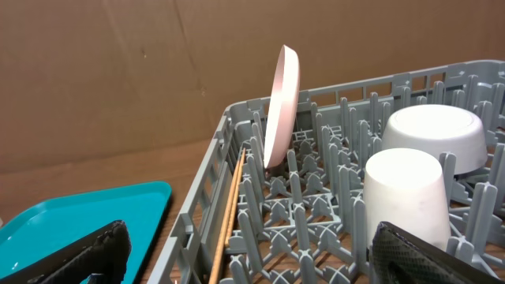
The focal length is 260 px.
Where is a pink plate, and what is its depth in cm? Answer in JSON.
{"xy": [282, 98], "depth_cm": 29.9}
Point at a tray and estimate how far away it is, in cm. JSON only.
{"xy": [64, 218], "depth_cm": 45.5}
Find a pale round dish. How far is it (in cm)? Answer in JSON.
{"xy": [434, 128], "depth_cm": 29.6}
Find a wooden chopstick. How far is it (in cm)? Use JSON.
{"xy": [219, 248], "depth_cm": 28.7}
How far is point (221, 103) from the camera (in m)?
0.609
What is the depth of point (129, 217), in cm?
42.0
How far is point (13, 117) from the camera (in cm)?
65.5
